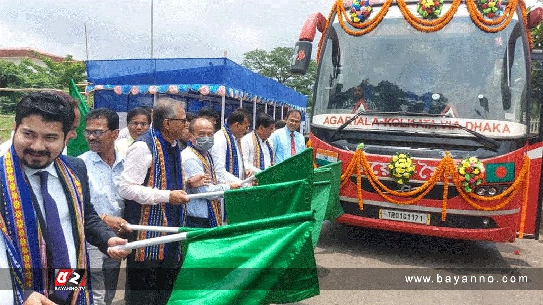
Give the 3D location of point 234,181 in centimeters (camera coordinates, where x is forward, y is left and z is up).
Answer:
(364, 32, -26)

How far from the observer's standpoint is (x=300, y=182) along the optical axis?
97.0 inches

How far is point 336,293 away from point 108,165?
2.23 meters

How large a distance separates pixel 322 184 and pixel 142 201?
64.6 inches

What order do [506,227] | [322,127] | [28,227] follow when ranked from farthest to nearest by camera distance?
1. [322,127]
2. [506,227]
3. [28,227]

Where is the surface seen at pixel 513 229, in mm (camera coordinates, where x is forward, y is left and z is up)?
(4211, -2454, -784)

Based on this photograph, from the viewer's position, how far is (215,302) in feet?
4.85

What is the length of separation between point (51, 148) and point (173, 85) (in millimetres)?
10489

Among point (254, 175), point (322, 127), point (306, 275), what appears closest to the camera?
point (306, 275)

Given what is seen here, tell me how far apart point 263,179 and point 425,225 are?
209 cm

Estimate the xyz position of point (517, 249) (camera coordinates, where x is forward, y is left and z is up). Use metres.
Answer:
(5.27, -3.12, -1.24)

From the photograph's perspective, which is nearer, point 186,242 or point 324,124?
point 186,242

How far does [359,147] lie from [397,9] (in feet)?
5.52

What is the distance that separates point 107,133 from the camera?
2.82 metres

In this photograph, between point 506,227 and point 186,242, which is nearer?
point 186,242

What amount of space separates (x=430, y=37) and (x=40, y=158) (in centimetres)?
419

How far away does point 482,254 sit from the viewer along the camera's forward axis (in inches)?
196

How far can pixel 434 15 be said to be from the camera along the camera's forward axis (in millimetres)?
4555

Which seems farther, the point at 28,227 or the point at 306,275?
the point at 306,275

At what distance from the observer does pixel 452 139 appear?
4.20 metres

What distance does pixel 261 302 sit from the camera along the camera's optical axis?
60.0 inches

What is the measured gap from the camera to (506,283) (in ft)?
13.1

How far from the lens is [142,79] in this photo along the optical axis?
12109 mm
